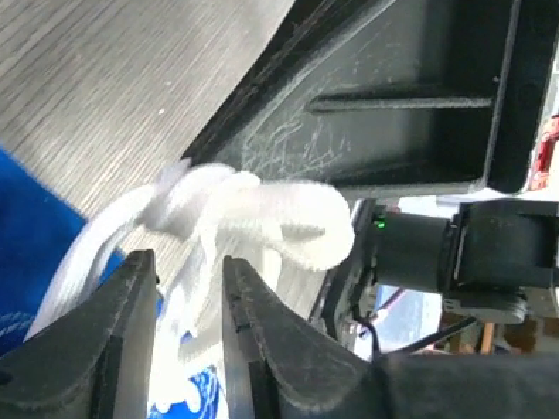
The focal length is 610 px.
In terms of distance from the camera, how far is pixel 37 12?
0.532 feet

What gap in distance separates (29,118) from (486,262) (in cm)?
37.4

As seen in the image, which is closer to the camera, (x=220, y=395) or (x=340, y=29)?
(x=340, y=29)

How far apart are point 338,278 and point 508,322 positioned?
0.122 m

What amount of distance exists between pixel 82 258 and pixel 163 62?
0.132 metres

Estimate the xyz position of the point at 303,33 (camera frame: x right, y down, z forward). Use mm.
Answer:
(5, -42, 147)

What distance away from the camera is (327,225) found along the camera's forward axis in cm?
12.2

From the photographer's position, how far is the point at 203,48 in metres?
0.251

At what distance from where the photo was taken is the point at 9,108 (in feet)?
0.516

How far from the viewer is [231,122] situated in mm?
140

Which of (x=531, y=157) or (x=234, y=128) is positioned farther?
(x=531, y=157)

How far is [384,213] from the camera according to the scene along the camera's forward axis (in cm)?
52.3

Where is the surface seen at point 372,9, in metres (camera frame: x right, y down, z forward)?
(0.021, -0.046, 0.141)

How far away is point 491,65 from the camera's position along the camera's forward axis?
0.160 metres

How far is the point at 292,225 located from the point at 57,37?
10.0cm

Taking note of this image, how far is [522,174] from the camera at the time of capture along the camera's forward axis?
166mm

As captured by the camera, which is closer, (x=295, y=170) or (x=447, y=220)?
(x=295, y=170)
